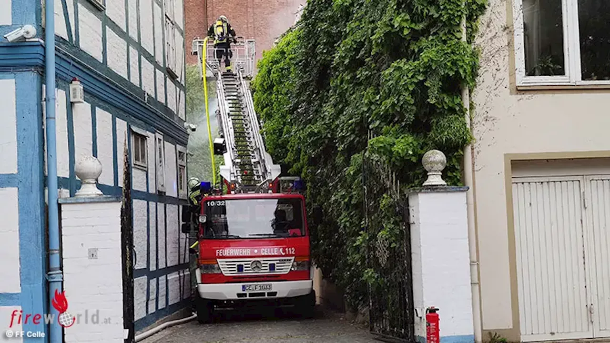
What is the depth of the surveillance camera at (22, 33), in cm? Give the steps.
Endpoints: (5, 39), (36, 29)
Real size ≈ 34.8 cm
Size in pixels = √((36 − 5)² + (39 − 29)²) = 33 px
Focal length ≈ 830 px
Distance from the camera = focal length × real size ÷ size in pixels = 830 × 34.8 ÷ 33 = 875.3 cm
